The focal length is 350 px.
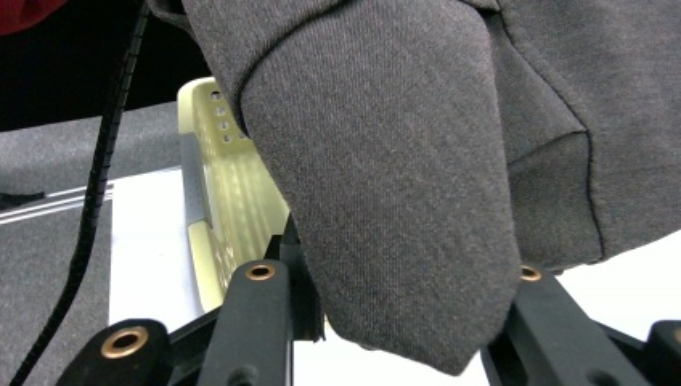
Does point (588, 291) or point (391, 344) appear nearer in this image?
point (391, 344)

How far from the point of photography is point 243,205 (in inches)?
12.05

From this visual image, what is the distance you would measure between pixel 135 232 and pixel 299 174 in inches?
10.29

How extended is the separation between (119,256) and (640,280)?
1.351ft

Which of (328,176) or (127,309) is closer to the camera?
(328,176)

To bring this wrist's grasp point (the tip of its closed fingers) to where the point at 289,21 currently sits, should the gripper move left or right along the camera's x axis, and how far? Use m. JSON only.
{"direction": "left", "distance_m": 0.020}

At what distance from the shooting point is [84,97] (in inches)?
46.02

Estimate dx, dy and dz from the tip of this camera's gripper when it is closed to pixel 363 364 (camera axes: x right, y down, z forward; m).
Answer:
(0.007, 0.106, 0.117)

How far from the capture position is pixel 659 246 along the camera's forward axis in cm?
29.8

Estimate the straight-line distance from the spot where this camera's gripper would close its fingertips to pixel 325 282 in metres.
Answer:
0.047

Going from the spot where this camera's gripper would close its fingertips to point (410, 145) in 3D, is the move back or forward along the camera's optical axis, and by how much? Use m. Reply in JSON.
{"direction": "back", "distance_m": 0.035}

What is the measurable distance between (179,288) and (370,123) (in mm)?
235

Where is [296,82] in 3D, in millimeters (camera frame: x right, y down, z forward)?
(-10, -24, 78)

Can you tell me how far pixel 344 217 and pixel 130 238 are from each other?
26.5 cm

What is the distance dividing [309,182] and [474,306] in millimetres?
43

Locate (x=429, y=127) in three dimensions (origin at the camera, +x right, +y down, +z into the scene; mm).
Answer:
(20, -14, 77)

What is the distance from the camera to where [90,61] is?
3.523 feet

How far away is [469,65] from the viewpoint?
7.9 centimetres

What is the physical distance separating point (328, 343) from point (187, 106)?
201 millimetres

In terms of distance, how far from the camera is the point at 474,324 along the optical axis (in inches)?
2.49

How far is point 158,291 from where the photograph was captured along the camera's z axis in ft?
0.835

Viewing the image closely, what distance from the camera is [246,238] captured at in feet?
0.939

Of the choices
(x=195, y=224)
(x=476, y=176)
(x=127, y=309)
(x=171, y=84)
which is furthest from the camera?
(x=171, y=84)

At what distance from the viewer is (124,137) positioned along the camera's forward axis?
121.2 centimetres

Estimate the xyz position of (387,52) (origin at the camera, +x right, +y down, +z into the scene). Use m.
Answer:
(0.011, -0.031, 0.076)

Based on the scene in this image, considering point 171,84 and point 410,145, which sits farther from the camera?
point 171,84

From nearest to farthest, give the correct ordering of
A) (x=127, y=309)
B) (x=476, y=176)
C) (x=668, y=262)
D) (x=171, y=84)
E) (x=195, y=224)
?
(x=476, y=176) → (x=195, y=224) → (x=127, y=309) → (x=668, y=262) → (x=171, y=84)
